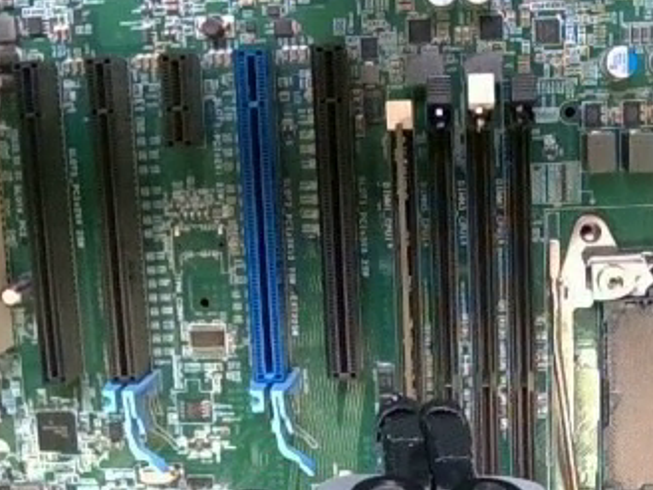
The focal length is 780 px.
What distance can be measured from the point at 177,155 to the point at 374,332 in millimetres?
74

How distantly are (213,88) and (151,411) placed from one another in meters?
0.095

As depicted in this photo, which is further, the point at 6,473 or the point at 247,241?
the point at 6,473

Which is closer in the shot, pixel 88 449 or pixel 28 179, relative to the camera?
pixel 28 179

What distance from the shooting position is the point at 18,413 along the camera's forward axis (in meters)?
0.237

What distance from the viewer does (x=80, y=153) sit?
22.1 centimetres

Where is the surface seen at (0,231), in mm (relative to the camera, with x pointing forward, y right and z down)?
(223, -92, -4)

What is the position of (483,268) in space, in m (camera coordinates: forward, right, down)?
(0.211, 0.042, 0.006)

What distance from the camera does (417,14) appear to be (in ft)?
0.672

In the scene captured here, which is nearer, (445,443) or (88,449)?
(445,443)

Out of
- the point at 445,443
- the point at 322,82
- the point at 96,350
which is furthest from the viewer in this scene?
the point at 96,350

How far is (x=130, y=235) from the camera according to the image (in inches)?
8.74

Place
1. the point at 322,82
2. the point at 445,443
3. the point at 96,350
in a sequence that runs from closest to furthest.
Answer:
the point at 445,443, the point at 322,82, the point at 96,350

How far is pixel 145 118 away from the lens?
0.714 feet

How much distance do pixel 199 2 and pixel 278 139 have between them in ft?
0.141

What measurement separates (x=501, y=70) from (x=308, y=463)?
11.5 cm

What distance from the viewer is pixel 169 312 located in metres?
0.226

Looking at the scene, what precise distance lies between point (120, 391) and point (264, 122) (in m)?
0.084

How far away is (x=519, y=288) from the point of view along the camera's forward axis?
211 mm

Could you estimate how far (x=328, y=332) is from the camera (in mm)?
217

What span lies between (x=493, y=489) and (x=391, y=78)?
0.122 meters

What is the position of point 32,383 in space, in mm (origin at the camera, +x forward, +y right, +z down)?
(235, -86, 41)

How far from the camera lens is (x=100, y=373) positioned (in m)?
0.231
